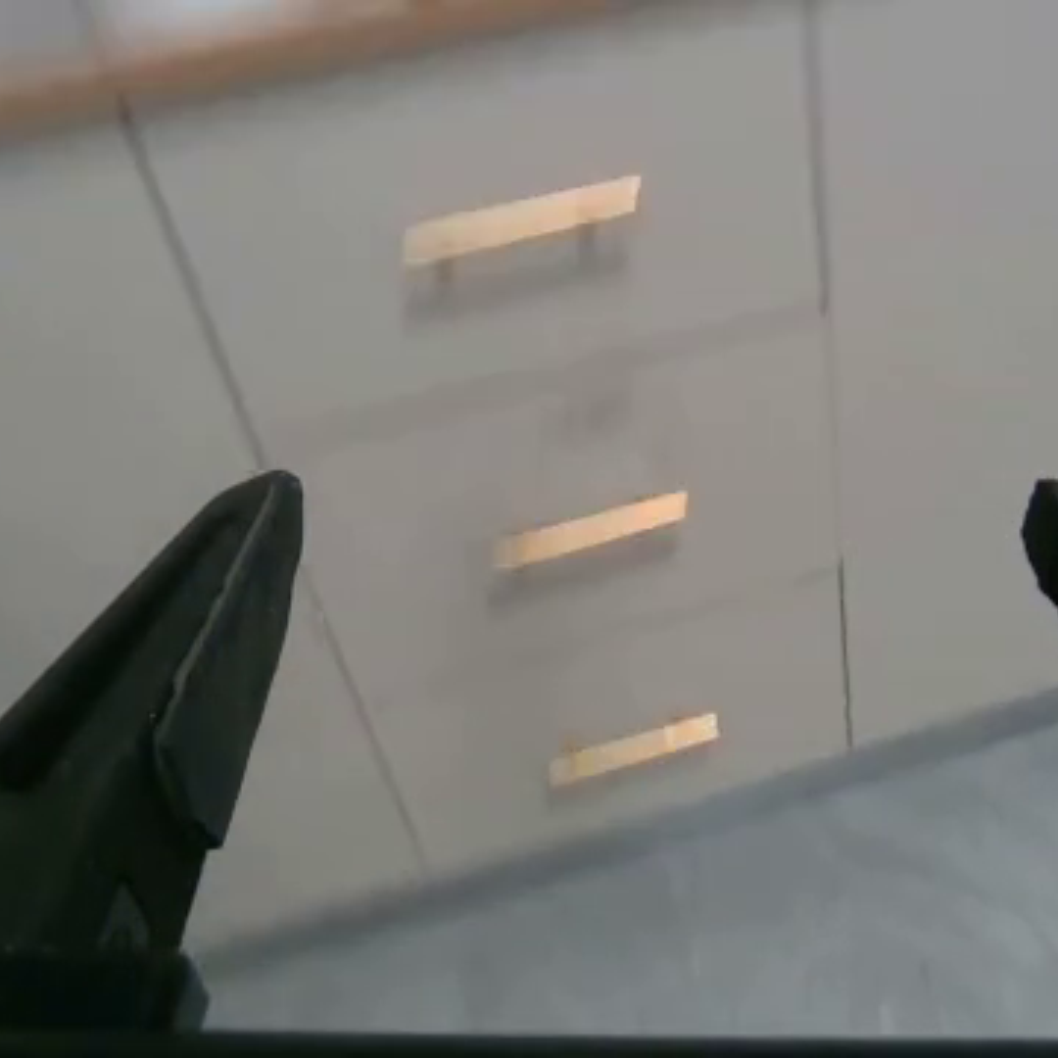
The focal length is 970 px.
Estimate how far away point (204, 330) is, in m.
0.58
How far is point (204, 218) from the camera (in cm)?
55.5
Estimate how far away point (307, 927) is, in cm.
83.1
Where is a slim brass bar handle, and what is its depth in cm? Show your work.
Position in the image: (636, 518)
Edge pixels: (495, 557), (685, 506)
Size in the image = √((685 − 495)² + (557 − 506)²) = 197 px
True size ≈ 14.5 cm
Distance from the camera = focal length × true size / size in the image = 970 × 14.5 / 197 = 71.4 cm
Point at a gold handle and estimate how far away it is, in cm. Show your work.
Position in the image: (451, 236)
Edge pixels: (404, 250), (638, 193)
Size in the image = √((638 − 404)² + (250 − 193)²) = 241 px
True size ≈ 15.1 cm
Distance from the camera = focal length × true size / size in the image = 970 × 15.1 / 241 = 60.8 cm
